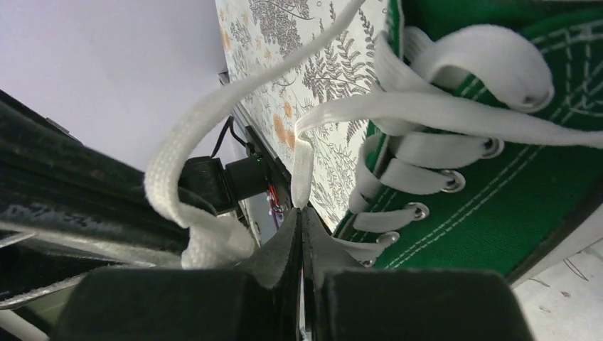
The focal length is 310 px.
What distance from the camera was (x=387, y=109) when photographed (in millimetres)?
87

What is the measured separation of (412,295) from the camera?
0.032m

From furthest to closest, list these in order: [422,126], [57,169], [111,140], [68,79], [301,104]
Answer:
[111,140], [68,79], [301,104], [422,126], [57,169]

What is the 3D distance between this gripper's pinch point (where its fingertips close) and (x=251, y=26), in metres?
0.303

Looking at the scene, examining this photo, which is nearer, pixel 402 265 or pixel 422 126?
pixel 422 126

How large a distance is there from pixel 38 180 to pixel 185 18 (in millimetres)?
631

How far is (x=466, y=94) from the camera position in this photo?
8.0 centimetres

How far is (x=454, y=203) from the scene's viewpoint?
101mm

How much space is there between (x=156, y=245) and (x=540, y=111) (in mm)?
93

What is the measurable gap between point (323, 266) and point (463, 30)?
0.068 m

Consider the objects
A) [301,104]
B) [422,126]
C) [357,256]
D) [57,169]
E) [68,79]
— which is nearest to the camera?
[57,169]

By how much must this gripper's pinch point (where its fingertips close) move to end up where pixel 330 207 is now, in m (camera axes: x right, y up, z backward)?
(0.028, -0.017, -0.171)

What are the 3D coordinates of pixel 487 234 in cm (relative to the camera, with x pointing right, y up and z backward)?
(6.1, -2.0, -10.1)

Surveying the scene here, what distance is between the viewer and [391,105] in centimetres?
8.6

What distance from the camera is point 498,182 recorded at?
0.089m

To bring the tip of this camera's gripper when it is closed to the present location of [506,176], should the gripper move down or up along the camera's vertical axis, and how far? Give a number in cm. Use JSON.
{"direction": "up", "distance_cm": 1.8}

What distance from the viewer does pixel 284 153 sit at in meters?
0.409

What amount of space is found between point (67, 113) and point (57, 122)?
2.6 centimetres

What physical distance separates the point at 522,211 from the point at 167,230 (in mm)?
97

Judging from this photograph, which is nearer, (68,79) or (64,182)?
(64,182)

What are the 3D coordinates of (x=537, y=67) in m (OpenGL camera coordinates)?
(0.050, 0.023, -0.065)

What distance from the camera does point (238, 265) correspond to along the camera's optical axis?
75mm

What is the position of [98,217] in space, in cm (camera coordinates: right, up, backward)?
(-4.2, -0.9, -6.2)

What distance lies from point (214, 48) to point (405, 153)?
0.650m

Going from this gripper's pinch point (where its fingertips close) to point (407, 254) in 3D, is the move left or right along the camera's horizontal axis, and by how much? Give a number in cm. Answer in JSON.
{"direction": "right", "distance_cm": 4.3}

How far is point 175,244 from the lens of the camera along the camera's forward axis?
0.067 meters

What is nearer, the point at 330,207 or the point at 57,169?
the point at 57,169
